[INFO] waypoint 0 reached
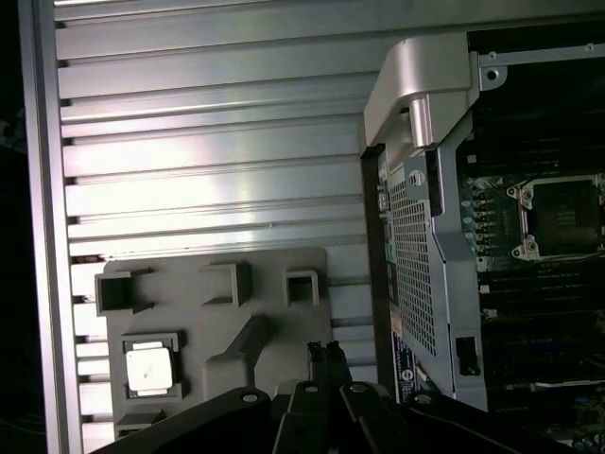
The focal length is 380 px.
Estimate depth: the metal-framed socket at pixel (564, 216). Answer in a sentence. I'd say 33.3 centimeters.
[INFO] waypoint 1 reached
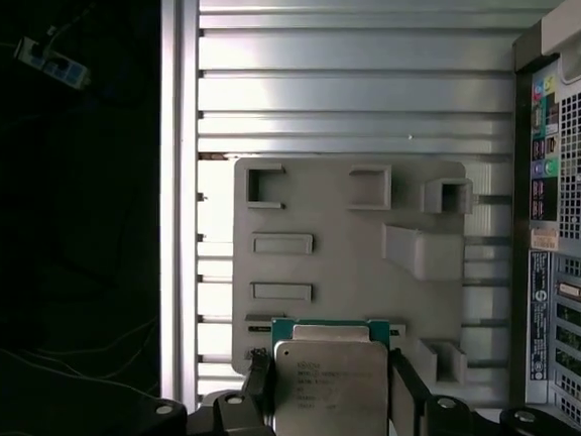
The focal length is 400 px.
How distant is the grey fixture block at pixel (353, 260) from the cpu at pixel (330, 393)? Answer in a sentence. I'd say 23.6 centimeters.
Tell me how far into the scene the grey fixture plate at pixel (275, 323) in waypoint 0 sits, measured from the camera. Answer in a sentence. I'd say 35.7 centimeters.
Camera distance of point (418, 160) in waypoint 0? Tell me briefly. Somewhere near 20.7 centimeters.
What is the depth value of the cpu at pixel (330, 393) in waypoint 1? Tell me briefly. About 14.6 centimeters from the camera.
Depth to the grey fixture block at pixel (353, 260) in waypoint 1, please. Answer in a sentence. The depth is 37.7 centimeters.
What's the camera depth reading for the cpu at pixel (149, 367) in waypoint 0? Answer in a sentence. The depth is 34.6 centimeters.
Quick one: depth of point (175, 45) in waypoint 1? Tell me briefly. About 38.3 centimeters.
